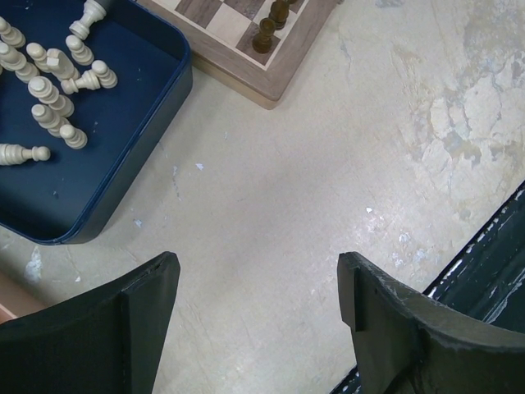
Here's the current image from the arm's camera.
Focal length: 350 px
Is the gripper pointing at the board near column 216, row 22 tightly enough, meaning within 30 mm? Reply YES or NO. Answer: NO
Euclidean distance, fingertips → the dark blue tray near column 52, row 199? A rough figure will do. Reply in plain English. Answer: The distance separating the dark blue tray from the fingertips is 226 mm.
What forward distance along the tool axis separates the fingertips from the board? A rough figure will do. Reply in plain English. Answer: Along the tool axis, the board sits beyond the tool tip by 237 mm.
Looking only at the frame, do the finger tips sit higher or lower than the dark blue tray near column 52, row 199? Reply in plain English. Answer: The finger tips are lower in the frame.
